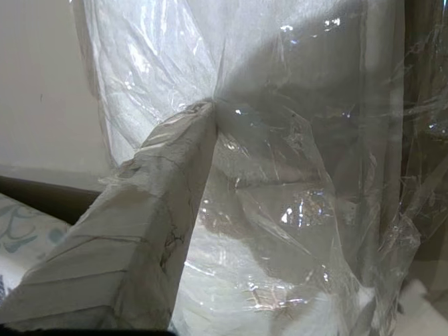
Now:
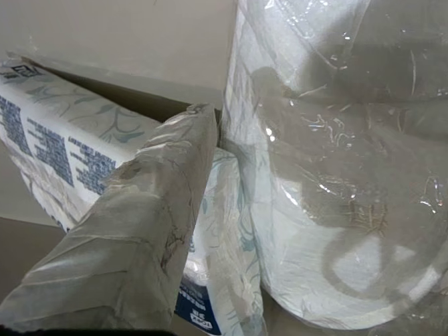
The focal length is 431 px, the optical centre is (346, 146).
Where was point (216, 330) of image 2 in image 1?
out of view
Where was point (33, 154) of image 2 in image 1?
out of view
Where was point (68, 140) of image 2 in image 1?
out of view
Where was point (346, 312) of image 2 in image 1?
out of view
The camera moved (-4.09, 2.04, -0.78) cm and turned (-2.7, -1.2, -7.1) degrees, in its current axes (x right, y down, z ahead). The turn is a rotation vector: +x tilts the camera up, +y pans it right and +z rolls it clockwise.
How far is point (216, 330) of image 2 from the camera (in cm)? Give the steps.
Match in image 1: out of view, so can't triangulate
Estimated depth ≈ 19.2 cm
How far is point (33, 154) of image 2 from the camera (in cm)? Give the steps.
Match in image 1: out of view, so can't triangulate
Estimated depth ≈ 23.1 cm
